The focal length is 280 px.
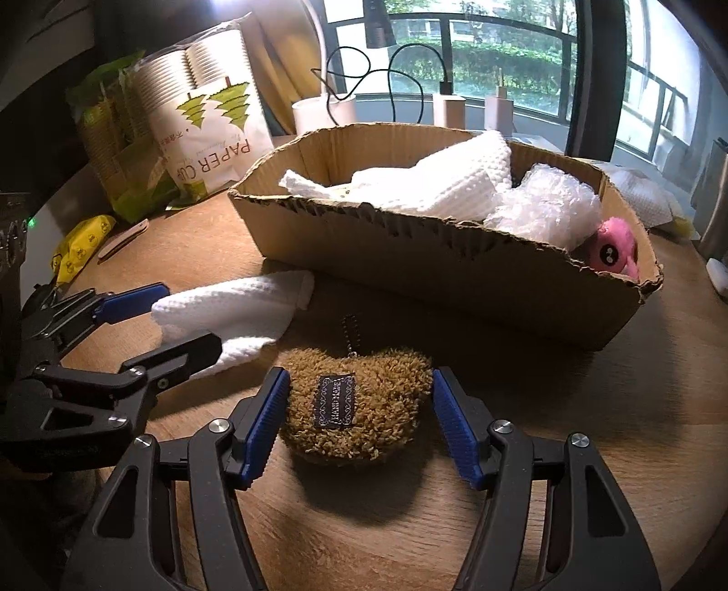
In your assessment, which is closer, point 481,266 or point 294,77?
point 481,266

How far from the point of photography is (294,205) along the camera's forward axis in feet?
0.459

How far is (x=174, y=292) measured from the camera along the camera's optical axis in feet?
0.683

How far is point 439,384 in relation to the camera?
105mm

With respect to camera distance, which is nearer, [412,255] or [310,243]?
[412,255]

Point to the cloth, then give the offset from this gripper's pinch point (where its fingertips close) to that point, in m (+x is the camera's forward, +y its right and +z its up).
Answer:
[237,309], offset (0.026, -0.074, 0.029)

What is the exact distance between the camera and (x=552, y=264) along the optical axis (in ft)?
0.315

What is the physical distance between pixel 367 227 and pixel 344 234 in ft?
0.059

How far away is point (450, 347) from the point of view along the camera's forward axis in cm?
14.8

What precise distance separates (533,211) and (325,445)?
0.132 metres

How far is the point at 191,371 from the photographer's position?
11.4 centimetres

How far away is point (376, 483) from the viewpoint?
0.109 meters

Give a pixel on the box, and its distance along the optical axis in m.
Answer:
(409,268), 0.143 m

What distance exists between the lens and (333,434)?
3.87 inches

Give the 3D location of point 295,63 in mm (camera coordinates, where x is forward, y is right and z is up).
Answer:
(299, -94, 345)

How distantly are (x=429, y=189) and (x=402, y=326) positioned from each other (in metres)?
0.078

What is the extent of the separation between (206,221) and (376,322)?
0.779 ft

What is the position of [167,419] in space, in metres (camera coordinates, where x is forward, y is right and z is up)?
(0.135, -0.123, -0.078)

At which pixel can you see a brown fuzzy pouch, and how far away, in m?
(355, 404), 0.105 m

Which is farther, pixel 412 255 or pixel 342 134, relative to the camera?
pixel 342 134

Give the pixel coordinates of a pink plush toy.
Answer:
(611, 245)
